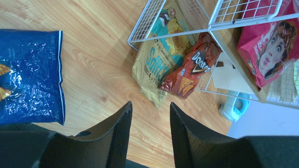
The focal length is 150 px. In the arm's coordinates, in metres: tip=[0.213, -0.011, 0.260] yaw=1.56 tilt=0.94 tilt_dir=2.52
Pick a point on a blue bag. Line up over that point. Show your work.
Blue bag: pixel (31, 77)
Spot straight below the gripper: (82, 79)
Offset right in the image: about -0.093 m
Offset up in the image: about 0.015 m
Image right, in the arm's axes = (cos(yaw), sin(yaw)) = (cos(1.56), sin(1.56)) = (0.011, 1.000)
Image up, in the arm's axes = (-sin(yaw), cos(yaw)) = (-1.000, 0.011)
Move = offset right * image right + offset up * image up = -0.093 * (0.011, 1.000) + 0.015 * (-1.000, 0.011) = (-0.016, -0.093) m
Target = tip + move = (0.213, -0.011) + (-0.016, -0.093) = (0.197, -0.104) m
Length of the move = sqrt((-0.016)^2 + (-0.093)^2) = 0.094 m
Lined up before the move (within 0.02 m)? 0.094 >= 0.02, so no
